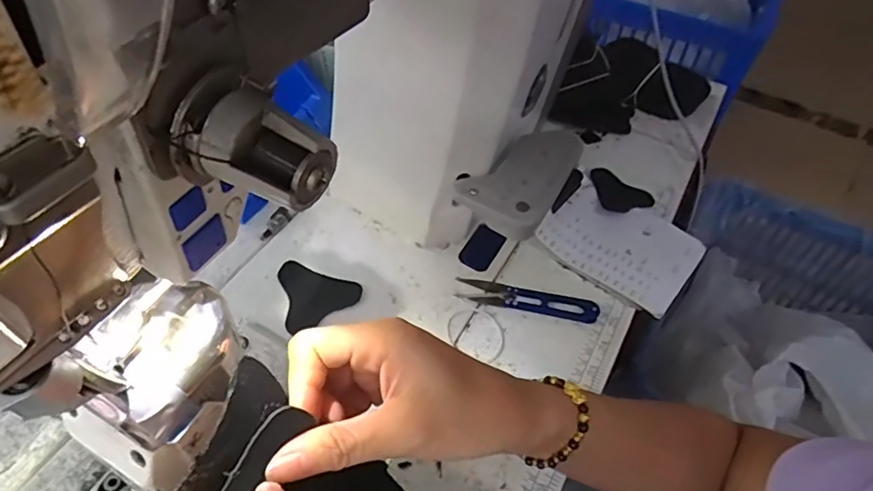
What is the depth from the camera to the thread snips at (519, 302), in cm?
47.6
